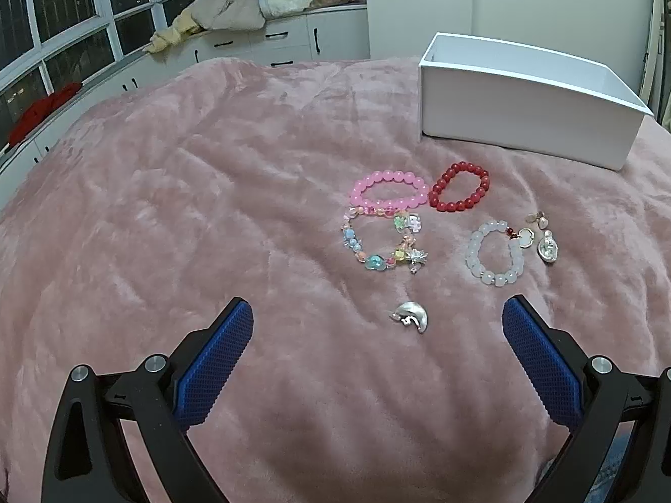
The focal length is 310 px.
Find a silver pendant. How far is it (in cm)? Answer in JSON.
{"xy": [409, 311], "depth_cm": 21.9}
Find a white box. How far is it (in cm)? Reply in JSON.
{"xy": [504, 93], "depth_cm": 30.1}
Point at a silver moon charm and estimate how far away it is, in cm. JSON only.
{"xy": [548, 250], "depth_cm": 24.9}
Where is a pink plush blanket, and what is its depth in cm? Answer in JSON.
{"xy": [196, 191], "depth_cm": 31.6}
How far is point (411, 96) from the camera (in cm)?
45.4
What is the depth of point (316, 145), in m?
0.380
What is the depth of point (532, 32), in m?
0.981
